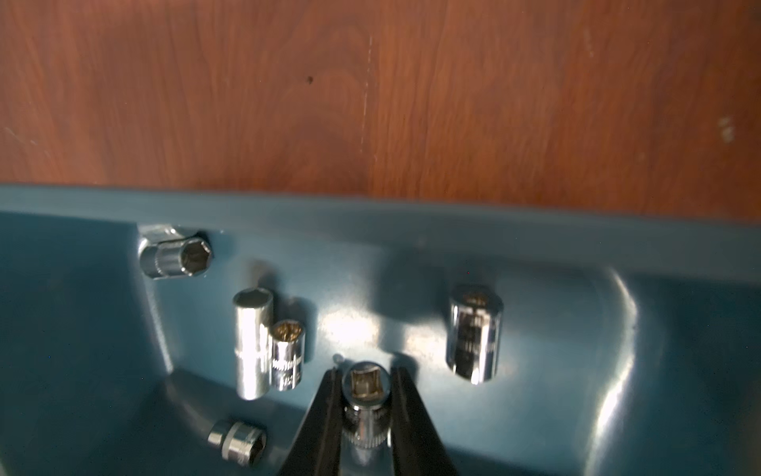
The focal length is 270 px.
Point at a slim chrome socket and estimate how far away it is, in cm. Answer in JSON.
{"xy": [474, 303], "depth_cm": 9.0}
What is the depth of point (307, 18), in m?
0.09
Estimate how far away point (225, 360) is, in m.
0.14
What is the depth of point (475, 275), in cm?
9.9
